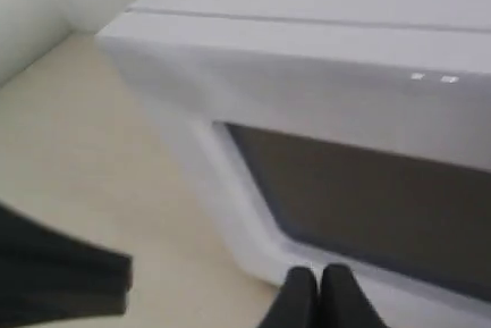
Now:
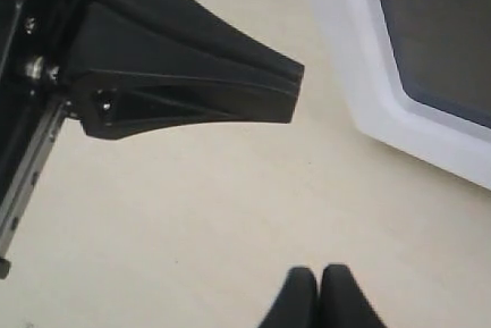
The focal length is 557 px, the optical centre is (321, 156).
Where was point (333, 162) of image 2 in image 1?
[224, 313]
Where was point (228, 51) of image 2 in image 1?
[38, 255]
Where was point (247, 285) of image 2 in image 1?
out of view
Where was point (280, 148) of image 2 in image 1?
[167, 303]
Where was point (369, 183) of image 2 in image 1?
out of view
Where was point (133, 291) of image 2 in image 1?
out of view
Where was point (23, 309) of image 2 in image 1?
out of view
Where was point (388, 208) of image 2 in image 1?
out of view
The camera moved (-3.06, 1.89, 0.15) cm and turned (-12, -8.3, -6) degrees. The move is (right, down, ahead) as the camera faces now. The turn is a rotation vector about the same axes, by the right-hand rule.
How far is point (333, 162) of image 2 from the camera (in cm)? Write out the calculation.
Same point in image 1: (224, 313)
Lens distortion: small
Corrected for the turn = (224, 313) rotated by (12, 8.3, 6) degrees = (299, 185)
Disparity in x = 299 - 333 = -34 px
Pixels from centre = 299 - 321 = -22 px
Depth = (focal length * move right - pixels from centre * move ahead) / disparity = (557 * (-3.06) - (-22) * 0.15) / (-34) = (-1704.42 - (-3.3)) / (-34) = -1701.12 / (-34) = 50.0 cm
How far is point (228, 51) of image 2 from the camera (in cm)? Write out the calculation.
Same point in image 1: (38, 255)
Lens distortion: small
Corrected for the turn = (38, 255) rotated by (12, 8.3, 6) degrees = (133, 111)
Disparity in x = 133 - 228 = -95 px
Pixels from centre = 133 - 321 = -188 px
Depth = (focal length * move right - pixels from centre * move ahead) / disparity = (557 * (-3.06) - (-188) * 0.15) / (-95) = (-1704.42 - (-28.2)) / (-95) = -1676.22 / (-95) = 17.6 cm
